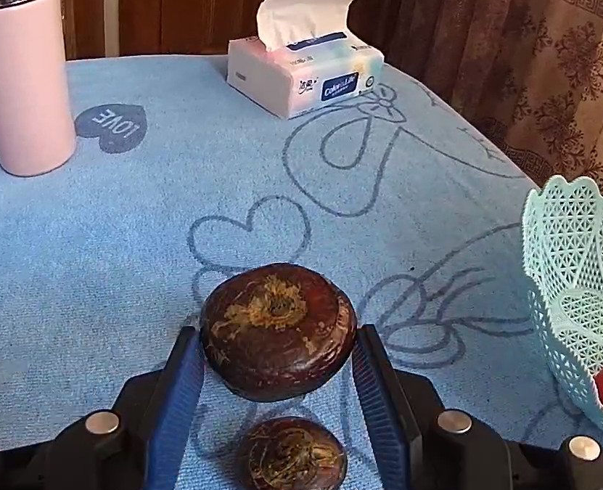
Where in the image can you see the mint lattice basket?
[572,245]

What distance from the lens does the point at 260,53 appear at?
35.9 centimetres

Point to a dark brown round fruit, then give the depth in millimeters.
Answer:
(276, 329), 110 millimeters

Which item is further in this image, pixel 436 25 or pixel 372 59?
pixel 436 25

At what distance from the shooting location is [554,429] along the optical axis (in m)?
0.194

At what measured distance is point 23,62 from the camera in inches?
8.59

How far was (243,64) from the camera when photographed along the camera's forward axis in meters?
0.378

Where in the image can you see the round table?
(65, 252)

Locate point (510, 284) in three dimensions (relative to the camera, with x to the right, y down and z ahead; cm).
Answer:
(13.6, 2.7, 26.8)

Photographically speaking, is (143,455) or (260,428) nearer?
(143,455)

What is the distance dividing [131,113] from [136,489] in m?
0.335

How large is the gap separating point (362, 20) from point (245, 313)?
4.112 ft

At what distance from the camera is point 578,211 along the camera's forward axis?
27.8 centimetres

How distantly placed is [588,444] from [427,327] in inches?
6.61

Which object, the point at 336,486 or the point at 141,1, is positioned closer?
the point at 336,486

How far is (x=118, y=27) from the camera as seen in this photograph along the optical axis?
109.5 centimetres

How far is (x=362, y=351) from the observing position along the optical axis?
109 millimetres

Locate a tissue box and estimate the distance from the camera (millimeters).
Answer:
[304,74], 350 millimeters

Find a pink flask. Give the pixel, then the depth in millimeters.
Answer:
(17,56), 213 millimeters

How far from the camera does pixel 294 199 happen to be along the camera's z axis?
0.951ft

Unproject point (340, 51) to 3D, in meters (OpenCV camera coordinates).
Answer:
(0.037, -0.175, 0.379)

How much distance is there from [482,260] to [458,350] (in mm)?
79
